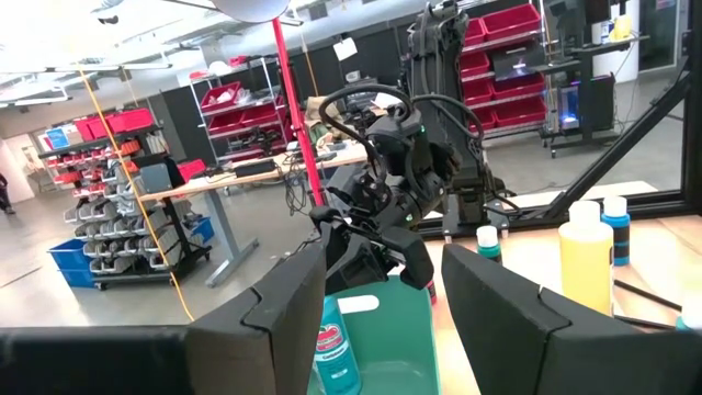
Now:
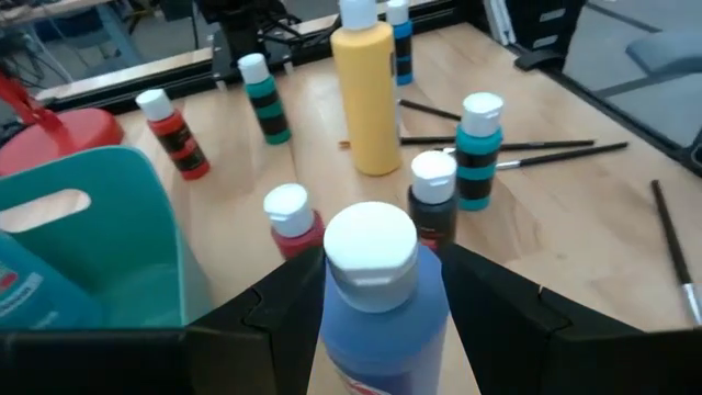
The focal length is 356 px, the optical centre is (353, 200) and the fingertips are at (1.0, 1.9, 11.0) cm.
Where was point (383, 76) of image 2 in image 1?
[602, 265]
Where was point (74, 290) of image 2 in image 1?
[354, 360]
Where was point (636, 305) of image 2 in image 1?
out of view
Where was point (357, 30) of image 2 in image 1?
[582, 229]
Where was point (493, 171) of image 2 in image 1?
out of view
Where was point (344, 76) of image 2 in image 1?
[567, 260]
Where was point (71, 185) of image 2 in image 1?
[373, 294]
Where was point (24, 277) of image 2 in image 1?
[343, 341]
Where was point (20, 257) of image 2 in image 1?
[344, 328]
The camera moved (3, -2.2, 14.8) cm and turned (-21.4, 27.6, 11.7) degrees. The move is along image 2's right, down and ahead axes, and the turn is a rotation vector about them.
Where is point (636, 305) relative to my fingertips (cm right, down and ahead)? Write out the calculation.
Same point in image 1: out of view, so can't triangulate
Depth ≈ 23.6 cm
Right of the camera ≈ 19.0 cm
Down from the camera ≈ 7.0 cm
From the fingertips = (right, down, depth) − fingertips = (19.0, 7.0, 23.6) − (1.0, 1.9, 11.0) = (18.0, 5.1, 12.6) cm
Between the fingers? no
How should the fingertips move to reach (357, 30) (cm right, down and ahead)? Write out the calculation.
Same point in image 1: (582, 229)
Lens distortion: small
With the camera's turn undone = (582, 229) rotated by (21.4, -27.6, -11.7) degrees = (379, 71)
Parallax in y = 71 − 30 = 41 px
Pixels from centre = 71 − 200 = -129 px
Depth = (focal length × move down − pixels from centre × move ahead) / parallax = (356 × (-2.2) − (-129) × 14.8) / 41 = (-783.2 − (-1909.2)) / 41 = 1126 / 41 = 27.5 cm
Right of the camera ≈ 0.2 cm
Down from the camera ≈ -13.3 cm
From the fingertips = (right, down, depth) − fingertips = (0.2, -13.3, 27.5) − (1.0, 1.9, 11.0) = (-0.8, -15.2, 16.5) cm
Between the fingers? no
